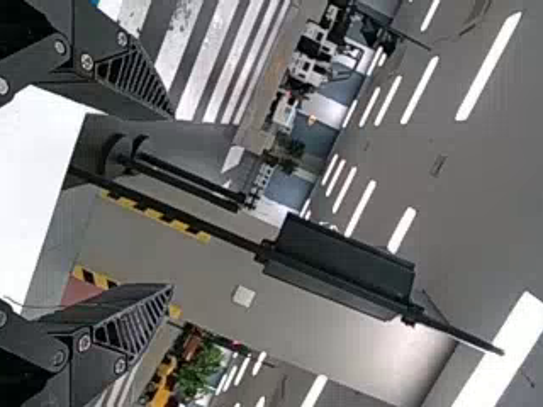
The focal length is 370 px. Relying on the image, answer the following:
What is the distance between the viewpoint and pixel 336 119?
11.514m

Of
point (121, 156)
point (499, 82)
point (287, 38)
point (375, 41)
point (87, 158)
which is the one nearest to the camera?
point (87, 158)

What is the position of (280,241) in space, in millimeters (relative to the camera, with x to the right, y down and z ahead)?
(48, 181, 1743)

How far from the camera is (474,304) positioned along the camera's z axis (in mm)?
2496

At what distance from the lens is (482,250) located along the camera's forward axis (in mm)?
2650

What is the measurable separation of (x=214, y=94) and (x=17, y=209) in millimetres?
3709

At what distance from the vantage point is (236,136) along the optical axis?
6.501 m

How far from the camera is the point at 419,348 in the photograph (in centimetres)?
250.9

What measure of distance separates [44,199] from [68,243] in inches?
81.16

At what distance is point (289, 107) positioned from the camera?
29.728 feet

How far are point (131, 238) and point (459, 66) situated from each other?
4604mm

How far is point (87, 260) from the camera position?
255.5 centimetres

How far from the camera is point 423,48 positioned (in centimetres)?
692.9

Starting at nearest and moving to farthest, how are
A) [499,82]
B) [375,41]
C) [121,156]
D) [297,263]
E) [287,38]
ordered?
1. [297,263]
2. [121,156]
3. [499,82]
4. [287,38]
5. [375,41]

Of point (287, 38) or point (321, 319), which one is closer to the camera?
point (321, 319)

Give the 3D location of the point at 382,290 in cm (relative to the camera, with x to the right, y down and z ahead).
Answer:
(53.5, 42.0, 172.8)

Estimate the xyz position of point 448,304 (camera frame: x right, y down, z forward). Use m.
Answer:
(1.403, 0.800, 2.798)

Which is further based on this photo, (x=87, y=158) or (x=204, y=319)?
(x=204, y=319)

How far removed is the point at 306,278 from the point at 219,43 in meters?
2.599

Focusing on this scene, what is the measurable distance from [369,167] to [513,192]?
15.743 feet

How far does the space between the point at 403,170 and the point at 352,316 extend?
331.2 centimetres

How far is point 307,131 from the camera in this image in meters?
11.688
